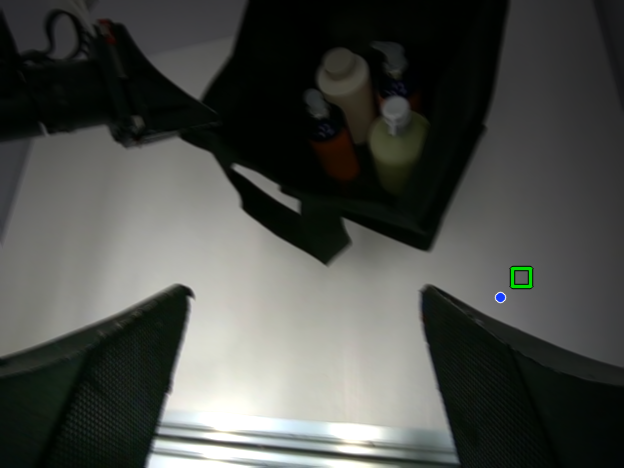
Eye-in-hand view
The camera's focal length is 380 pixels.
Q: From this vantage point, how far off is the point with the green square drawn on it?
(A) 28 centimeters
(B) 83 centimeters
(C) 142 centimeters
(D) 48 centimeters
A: D
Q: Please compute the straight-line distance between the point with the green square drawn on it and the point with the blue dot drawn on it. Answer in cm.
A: 4 centimeters
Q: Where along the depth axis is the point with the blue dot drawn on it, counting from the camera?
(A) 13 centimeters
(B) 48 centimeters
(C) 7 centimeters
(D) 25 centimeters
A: B
